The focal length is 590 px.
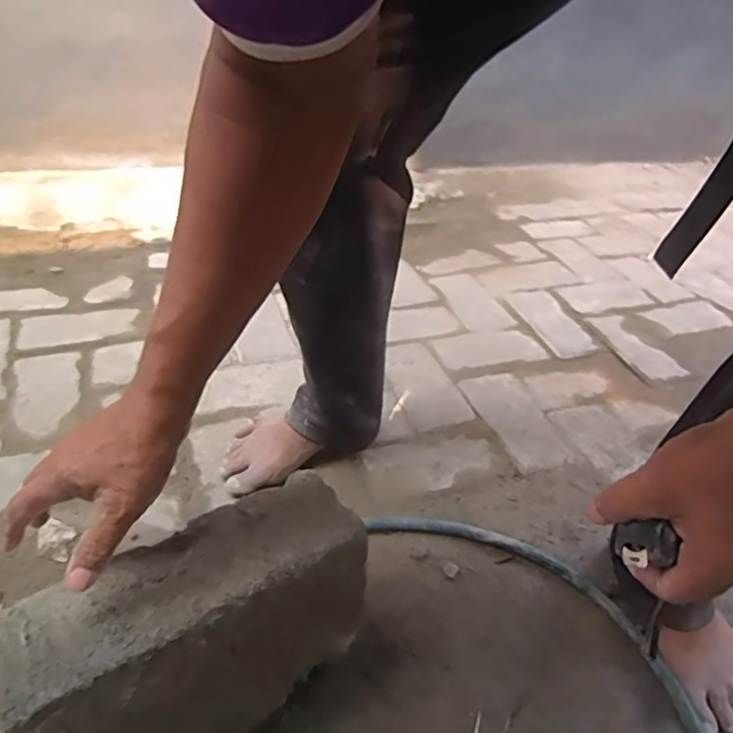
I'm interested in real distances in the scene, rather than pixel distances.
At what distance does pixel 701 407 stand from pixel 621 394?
427 millimetres

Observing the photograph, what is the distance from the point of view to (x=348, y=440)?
79.6 cm

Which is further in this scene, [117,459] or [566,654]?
[566,654]

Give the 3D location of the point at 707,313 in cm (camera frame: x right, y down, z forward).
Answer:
(66.4, -10.2, 113.3)

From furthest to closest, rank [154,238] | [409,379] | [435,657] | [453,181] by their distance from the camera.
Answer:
[453,181] → [154,238] → [409,379] → [435,657]

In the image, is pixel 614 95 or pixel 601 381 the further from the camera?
pixel 614 95

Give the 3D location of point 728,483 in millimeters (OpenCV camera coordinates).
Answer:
(205, 66, 325)

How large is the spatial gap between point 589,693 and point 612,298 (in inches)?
31.46

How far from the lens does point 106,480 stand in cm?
39.7

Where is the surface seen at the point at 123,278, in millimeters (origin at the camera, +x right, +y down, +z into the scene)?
(-449, -163, 1127)

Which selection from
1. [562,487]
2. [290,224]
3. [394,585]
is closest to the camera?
[290,224]

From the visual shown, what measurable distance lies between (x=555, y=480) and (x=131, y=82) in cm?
112.7

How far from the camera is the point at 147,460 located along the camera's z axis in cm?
40.2

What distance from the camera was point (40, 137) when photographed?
1225 mm

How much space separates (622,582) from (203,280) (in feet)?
1.960

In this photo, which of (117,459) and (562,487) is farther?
(562,487)

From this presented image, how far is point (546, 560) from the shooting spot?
27.96 inches

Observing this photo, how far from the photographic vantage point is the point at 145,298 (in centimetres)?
107.2

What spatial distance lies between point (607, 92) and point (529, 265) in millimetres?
676

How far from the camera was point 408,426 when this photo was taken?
88.0 cm

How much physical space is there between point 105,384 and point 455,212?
882 mm

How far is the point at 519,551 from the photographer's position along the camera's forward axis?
720 mm

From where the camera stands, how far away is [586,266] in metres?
1.277
